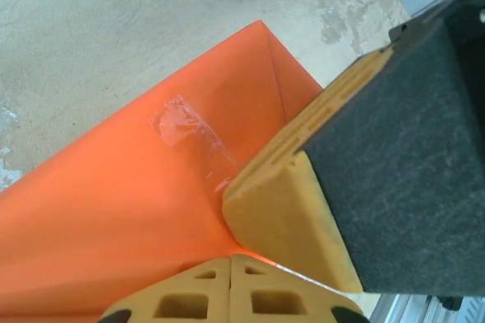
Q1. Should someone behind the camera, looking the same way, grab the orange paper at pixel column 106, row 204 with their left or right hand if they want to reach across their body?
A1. right

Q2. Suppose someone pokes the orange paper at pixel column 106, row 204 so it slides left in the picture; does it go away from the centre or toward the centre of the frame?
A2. away from the centre

